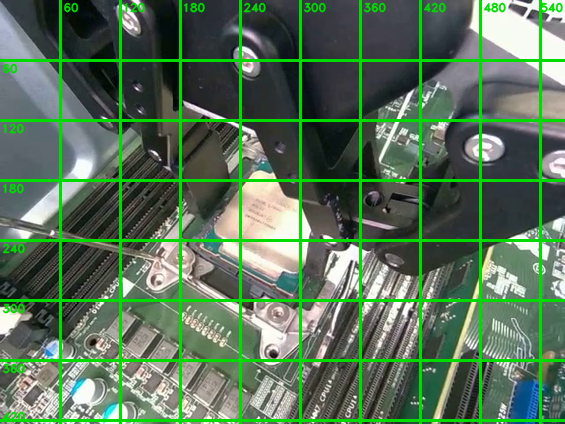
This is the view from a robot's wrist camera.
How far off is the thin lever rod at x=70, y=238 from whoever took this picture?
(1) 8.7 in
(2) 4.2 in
2
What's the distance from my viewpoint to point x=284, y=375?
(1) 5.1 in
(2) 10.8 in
1
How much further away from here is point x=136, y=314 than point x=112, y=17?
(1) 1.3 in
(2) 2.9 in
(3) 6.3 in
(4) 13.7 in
2
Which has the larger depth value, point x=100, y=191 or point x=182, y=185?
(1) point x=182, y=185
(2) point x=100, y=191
2
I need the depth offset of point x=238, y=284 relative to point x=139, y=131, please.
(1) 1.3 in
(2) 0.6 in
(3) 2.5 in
1
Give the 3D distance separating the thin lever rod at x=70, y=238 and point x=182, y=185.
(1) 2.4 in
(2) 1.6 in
2
